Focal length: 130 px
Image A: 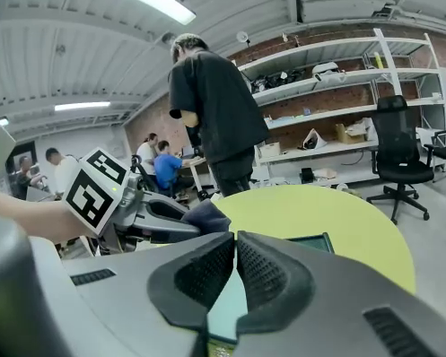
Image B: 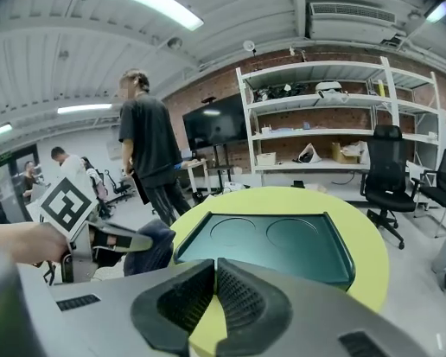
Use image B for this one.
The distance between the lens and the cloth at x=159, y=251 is 0.2 meters.
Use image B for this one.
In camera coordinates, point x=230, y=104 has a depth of 2.0 meters.
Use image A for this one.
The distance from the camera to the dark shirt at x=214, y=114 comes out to 0.6 meters.
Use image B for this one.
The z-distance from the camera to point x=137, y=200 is 3.4 meters.
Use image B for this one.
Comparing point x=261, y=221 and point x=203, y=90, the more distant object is point x=203, y=90.
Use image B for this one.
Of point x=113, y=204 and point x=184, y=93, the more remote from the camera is point x=113, y=204.
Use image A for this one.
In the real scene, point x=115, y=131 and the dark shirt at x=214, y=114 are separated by 5.2 meters, point to point.
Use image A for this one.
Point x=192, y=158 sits 2.7 meters from the camera.
